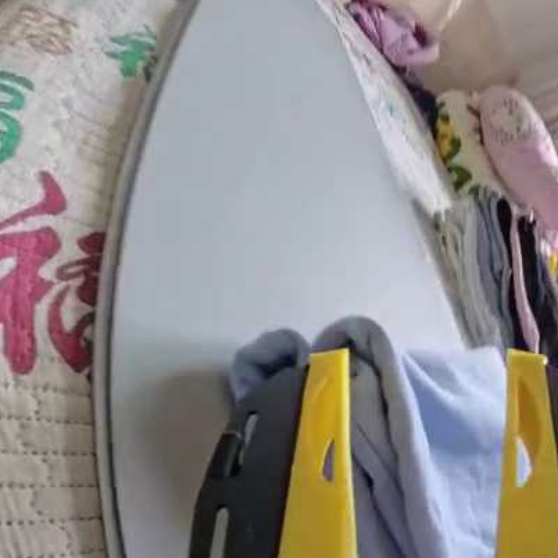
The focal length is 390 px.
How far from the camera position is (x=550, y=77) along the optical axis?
202.3cm

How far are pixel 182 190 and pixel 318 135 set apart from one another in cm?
33.3

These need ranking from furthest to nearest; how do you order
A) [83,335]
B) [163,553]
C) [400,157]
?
[400,157]
[83,335]
[163,553]

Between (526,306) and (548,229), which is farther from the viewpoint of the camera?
(548,229)

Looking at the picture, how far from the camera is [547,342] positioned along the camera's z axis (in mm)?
680

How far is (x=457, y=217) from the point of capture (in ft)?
2.723

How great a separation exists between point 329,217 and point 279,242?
0.123 meters

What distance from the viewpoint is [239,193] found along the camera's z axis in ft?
1.154

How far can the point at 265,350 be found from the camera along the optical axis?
0.217 metres

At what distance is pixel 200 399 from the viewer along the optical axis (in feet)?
0.716

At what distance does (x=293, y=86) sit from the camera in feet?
1.983

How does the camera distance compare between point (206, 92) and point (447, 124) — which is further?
point (447, 124)

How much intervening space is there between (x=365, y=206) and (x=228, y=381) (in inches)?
15.90

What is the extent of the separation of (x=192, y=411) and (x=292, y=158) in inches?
13.18

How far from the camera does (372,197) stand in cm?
62.0

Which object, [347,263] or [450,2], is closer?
[347,263]

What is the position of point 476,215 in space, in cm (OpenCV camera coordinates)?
(43.9, -15.8, 81.2)

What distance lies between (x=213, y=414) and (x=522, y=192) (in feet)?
5.211

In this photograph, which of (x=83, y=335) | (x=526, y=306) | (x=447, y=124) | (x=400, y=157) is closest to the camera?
(x=83, y=335)

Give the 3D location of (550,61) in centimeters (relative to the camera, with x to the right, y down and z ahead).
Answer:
(169.8, -163.7, 206.9)

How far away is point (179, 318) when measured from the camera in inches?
9.47

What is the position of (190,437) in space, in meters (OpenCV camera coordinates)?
(-0.051, 0.081, 0.201)

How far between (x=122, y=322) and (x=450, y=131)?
1852mm
